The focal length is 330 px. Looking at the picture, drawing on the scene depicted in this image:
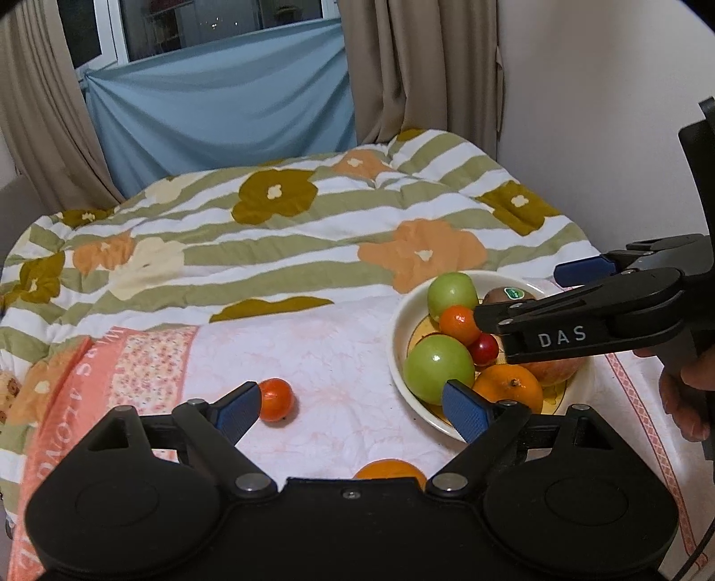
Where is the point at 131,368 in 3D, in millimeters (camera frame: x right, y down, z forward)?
(-258, 66, 324)

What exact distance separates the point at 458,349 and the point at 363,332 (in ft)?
0.39

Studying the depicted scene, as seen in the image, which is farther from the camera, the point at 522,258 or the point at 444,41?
the point at 444,41

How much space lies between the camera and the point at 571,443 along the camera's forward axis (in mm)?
69

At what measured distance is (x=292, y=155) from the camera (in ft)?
4.44

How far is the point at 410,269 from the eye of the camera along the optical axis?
68.0cm

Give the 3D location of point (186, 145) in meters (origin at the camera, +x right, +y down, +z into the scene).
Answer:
(-0.727, -0.730, 1.206)

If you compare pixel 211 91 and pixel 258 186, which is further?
pixel 211 91

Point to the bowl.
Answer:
(397, 352)

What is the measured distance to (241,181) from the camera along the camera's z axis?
0.95m

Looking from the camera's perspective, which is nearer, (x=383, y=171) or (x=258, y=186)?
(x=258, y=186)

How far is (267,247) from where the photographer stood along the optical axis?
760 mm

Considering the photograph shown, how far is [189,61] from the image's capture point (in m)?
0.95

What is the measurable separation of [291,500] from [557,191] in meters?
1.28

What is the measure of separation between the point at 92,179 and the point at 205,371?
1352 mm

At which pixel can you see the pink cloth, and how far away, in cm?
(322, 358), 32.2 cm

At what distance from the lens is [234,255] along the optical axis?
0.75m

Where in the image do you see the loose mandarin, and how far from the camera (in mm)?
(277, 399), 263 mm

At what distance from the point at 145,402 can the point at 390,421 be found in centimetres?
25.2

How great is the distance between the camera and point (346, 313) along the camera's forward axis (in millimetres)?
368
